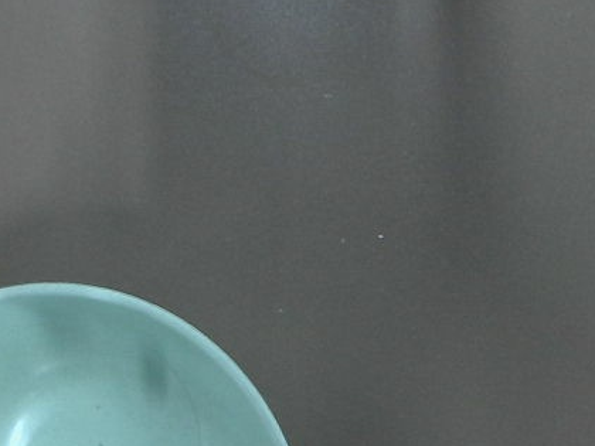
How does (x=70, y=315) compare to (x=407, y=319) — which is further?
(x=407, y=319)

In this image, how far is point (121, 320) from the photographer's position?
7.18 inches

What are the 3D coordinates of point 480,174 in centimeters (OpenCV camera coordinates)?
(6.4, -1.7, 23.4)

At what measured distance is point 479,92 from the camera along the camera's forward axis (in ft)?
0.775

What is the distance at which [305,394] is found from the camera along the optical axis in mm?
226

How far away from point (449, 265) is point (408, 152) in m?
0.042

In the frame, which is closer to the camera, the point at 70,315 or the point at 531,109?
the point at 70,315

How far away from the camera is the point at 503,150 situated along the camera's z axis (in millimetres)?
235

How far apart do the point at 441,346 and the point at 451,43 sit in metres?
0.106

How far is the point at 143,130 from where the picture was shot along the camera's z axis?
9.07 inches

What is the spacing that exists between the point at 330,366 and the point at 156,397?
2.34 inches

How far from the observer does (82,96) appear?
230 mm

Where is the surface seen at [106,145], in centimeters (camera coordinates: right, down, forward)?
(-6.8, -2.8, 23.0)

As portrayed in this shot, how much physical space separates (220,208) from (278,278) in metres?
0.032

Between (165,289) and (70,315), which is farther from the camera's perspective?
(165,289)

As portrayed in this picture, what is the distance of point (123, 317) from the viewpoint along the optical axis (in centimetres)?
18.1

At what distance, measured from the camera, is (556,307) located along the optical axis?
0.761 feet

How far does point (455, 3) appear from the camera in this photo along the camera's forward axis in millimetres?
238

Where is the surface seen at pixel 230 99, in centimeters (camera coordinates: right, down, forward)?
(-2.4, -4.4, 23.3)

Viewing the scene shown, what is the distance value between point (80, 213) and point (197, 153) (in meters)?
0.047

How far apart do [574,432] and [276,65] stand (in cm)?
16.0
